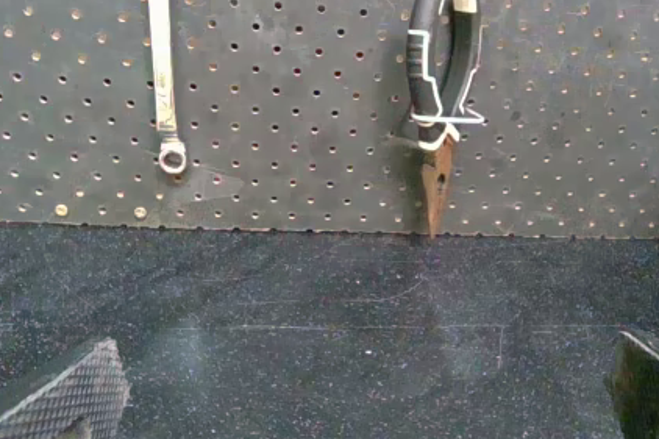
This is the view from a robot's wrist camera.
### Would a 0.17 m advance of the TCP along its approach vector fall short of the silver wrench @ (158, 39)?
yes

### Shift needed to aim at the silver wrench @ (158, 39), excluding any forward motion? Answer in m. Tell me briefly.
Slide 0.132 m to the left and 0.015 m up.

